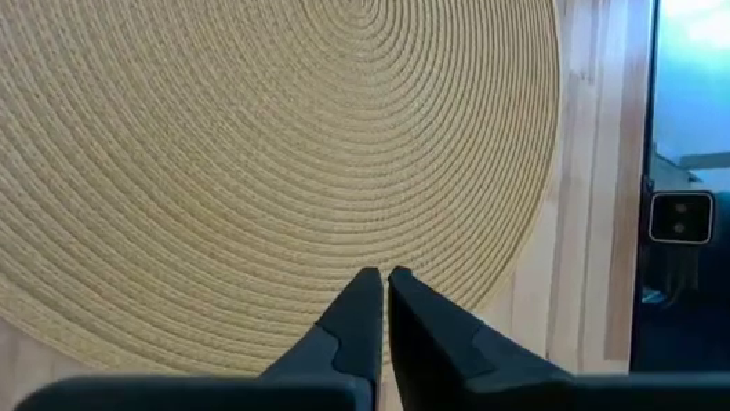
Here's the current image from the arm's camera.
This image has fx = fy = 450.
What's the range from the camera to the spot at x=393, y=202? 23 centimeters
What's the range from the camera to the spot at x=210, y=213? 17 centimeters
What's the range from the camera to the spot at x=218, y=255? 17 centimeters
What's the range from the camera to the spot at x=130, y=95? 15 centimeters
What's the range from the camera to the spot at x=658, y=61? 45 centimeters
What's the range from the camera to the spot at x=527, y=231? 30 centimeters
